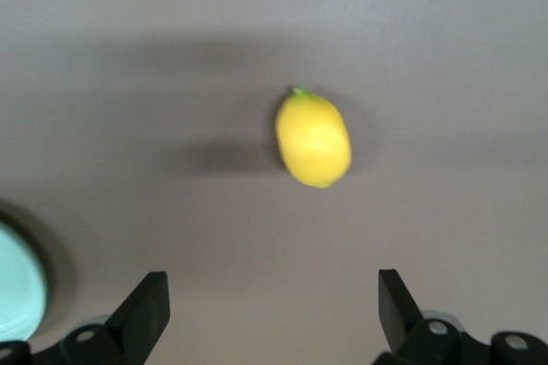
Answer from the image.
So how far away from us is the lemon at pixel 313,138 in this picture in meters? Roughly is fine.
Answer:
Roughly 0.30 m.
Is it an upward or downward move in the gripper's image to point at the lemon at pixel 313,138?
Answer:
Up.
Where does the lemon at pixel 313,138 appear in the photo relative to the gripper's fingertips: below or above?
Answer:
Above.
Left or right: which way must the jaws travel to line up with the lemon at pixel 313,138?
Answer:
Right.
